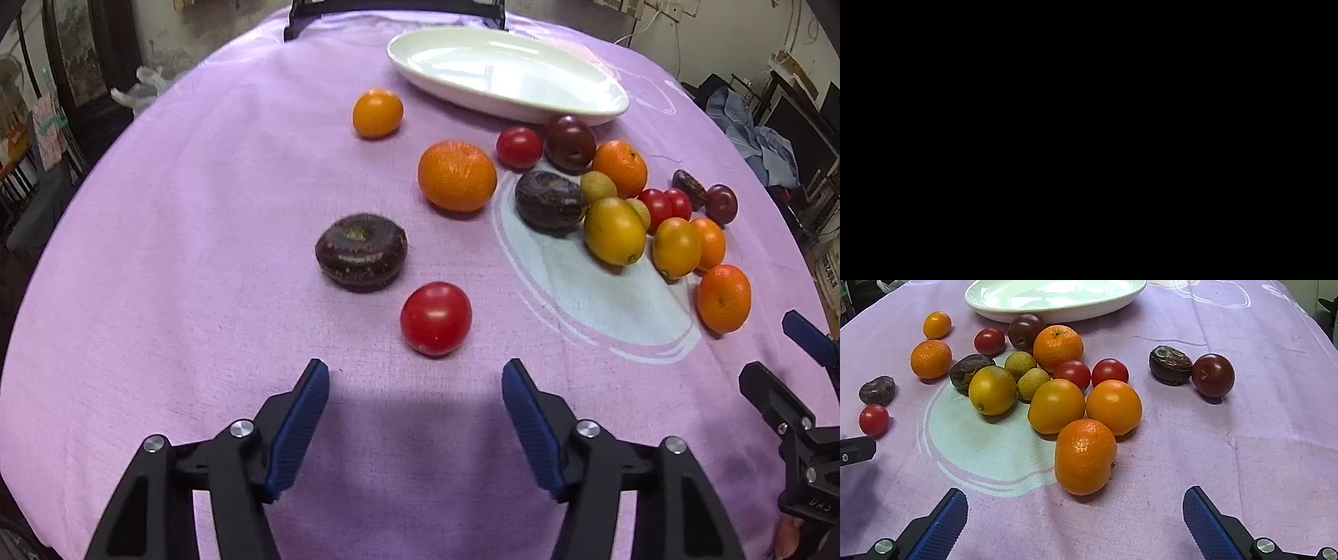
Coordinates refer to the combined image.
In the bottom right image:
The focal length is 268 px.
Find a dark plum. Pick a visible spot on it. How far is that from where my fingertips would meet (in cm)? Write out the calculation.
Where the fingertips would meet: pixel (1078, 488), depth ≈ 12.9 cm
Dark plum: pixel (1024, 331), depth ≈ 24.5 cm
Ahead = object depth − fingertip depth = 24.5 − 12.9 = 11.6 cm
Right of the fingertips ≈ -5.1 cm
Down from the fingertips ≈ -11.6 cm
Total distance = √(ahead² + right² + down²) = √(11.6² + (-5.1)² + (-11.6)²) = 17.2 cm
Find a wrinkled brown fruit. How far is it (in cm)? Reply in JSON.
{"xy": [1170, 365], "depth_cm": 21.7}
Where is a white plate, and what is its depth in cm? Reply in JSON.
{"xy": [1055, 293], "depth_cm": 36.6}
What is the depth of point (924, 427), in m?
0.198
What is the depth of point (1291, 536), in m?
0.120
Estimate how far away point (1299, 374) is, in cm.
23.3
